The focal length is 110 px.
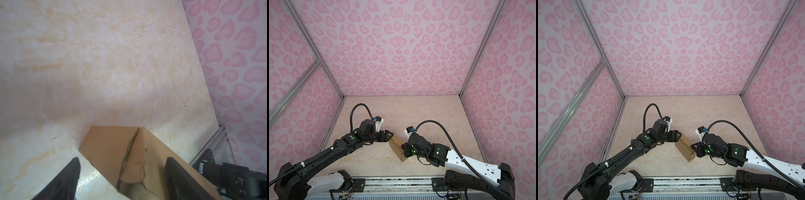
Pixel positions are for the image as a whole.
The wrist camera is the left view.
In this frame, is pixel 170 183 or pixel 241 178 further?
pixel 241 178

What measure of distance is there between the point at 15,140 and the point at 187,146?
0.467 meters

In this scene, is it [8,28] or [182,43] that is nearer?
[8,28]

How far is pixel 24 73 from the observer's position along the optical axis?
0.172 metres

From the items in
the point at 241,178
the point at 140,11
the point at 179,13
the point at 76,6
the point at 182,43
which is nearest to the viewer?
the point at 76,6

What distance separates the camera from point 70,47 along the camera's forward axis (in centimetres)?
22.7

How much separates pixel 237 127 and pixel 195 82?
32.0 cm

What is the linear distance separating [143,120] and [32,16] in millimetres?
320

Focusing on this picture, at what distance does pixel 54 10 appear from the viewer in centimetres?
21.8

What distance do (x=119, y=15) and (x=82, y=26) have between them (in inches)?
4.99

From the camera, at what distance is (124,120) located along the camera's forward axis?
277 mm

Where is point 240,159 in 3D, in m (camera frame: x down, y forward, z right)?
(0.290, 0.640, 0.546)

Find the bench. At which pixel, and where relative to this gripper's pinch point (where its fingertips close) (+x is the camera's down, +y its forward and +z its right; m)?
(87, 69), offset (-0.115, 0.148, -0.093)

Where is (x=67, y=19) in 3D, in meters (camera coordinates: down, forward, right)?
(-0.166, 0.231, -0.146)

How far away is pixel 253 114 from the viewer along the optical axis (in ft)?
1.859

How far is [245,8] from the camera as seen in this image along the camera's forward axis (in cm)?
50.8

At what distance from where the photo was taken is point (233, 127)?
2.059ft

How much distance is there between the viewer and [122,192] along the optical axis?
78 millimetres
